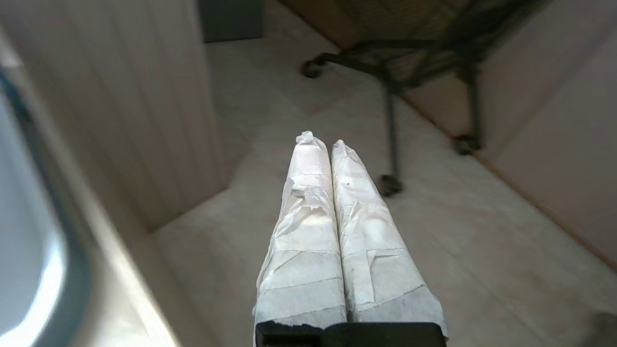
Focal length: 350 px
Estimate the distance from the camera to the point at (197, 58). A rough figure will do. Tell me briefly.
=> From the lens, the point at (197, 58) is about 0.88m away.
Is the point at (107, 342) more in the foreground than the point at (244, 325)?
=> Yes.
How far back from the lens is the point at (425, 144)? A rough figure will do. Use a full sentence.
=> In this image, the depth of the point at (425, 144) is roughly 1.57m.
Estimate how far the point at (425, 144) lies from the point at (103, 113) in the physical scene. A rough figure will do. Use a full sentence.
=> The point at (425, 144) lies at a distance from the point at (103, 113) of about 1.26m.
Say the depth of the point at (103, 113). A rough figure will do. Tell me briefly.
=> The point at (103, 113) lies at roughly 0.81m from the camera.
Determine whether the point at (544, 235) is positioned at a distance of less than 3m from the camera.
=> Yes.
